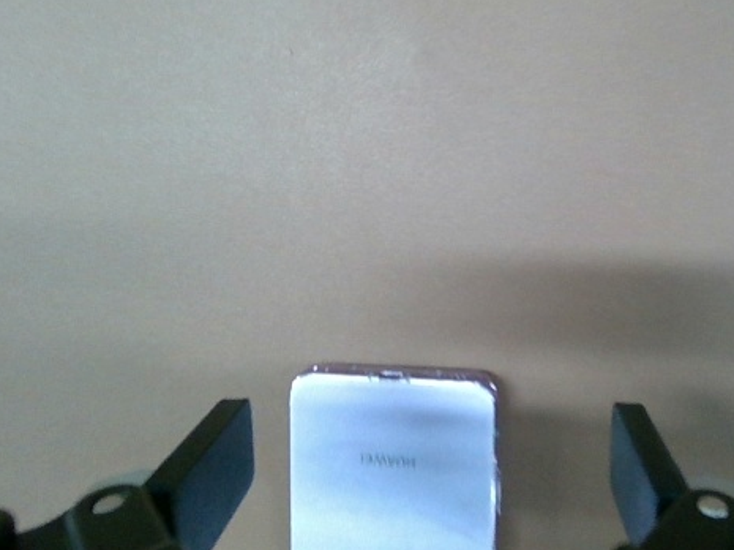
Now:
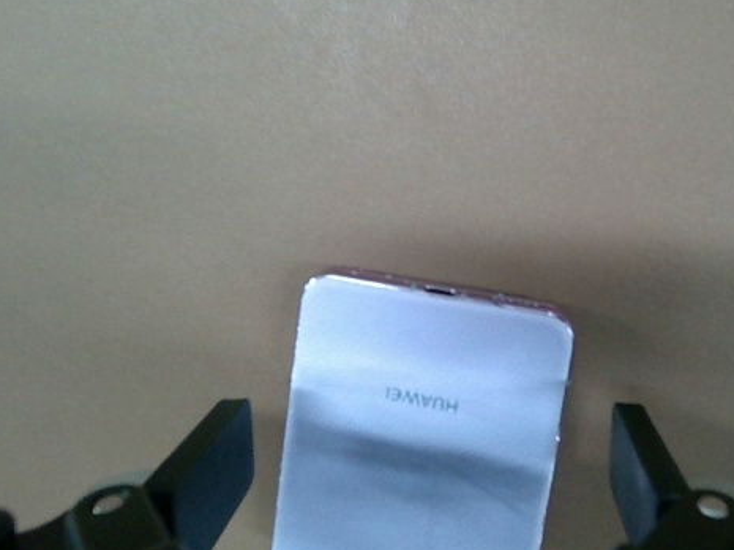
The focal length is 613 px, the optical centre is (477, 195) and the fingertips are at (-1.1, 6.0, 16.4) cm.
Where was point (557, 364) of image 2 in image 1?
[485, 422]
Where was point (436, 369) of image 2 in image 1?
[395, 436]
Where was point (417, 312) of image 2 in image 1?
[375, 395]
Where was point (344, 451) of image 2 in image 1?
[335, 504]
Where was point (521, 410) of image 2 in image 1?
[463, 460]
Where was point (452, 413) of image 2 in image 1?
[411, 467]
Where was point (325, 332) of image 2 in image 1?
[310, 418]
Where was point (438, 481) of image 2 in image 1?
[407, 520]
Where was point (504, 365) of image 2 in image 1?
[445, 428]
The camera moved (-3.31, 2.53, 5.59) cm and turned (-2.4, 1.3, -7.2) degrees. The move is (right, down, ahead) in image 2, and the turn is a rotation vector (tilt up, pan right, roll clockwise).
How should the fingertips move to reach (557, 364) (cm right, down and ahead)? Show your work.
In image 1: (485, 422)
Lens distortion: small
Corrected for the turn = (485, 422) rotated by (2.4, -1.3, 7.2) degrees = (445, 392)
Parallax in x = 445 - 557 = -112 px
Pixels from centre = 445 - 477 = -32 px
Depth = (focal length * move right - pixels from centre * move ahead) / parallax = (613 * (-3.31) - (-32) * 5.59) / (-112) = (-2029.03 - (-178.88)) / (-112) = -1850.15 / (-112) = 16.5 cm
Right of the camera = (x - centre x) * depth / focal length = (557 - 477) * 16.5 / 613 = 2.2 cm
Down from the camera = (y - centre y) * depth / focal length = (364 - 195) * 16.5 / 613 = 4.5 cm
Offset = (right, down, depth) - fingertips = (2.2, 4.5, 16.5) - (-1.1, 6.0, 16.4) = (3.3, -1.5, 0.1) cm
Is that point where the fingertips would close? maybe
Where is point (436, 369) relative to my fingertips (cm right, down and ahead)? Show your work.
In image 1: (395, 436)
Lens distortion: small
Corrected for the turn = (395, 436) rotated by (2.4, -1.3, 7.2) degrees = (354, 395)
Parallax in x = 354 - 436 = -82 px
Pixels from centre = 354 - 477 = -123 px
Depth = (focal length * move right - pixels from centre * move ahead) / parallax = (613 * (-3.31) - (-123) * 5.59) / (-82) = (-2029.03 - (-687.57)) / (-82) = -1341.46 / (-82) = 16.4 cm
Right of the camera = (x - centre x) * depth / focal length = (436 - 477) * 16.4 / 613 = -1.1 cm
Down from the camera = (y - centre y) * depth / focal length = (369 - 195) * 16.4 / 613 = 4.7 cm
Offset = (right, down, depth) - fingertips = (-1.1, 4.7, 16.4) - (-1.1, 6.0, 16.4) = (0.0, -1.3, 0.0) cm
Is that point where the fingertips would close? maybe
